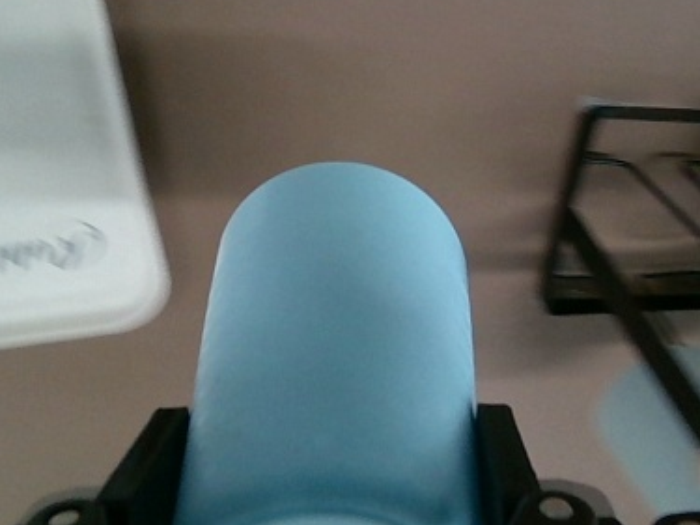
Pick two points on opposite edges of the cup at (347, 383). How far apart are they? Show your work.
Actual size ≈ 5.7 cm
Edges: (196, 383), (473, 383)
Apparent size = 473 - 196 = 277 px
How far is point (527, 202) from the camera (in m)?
0.402
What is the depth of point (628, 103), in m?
0.380
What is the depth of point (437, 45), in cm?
34.7
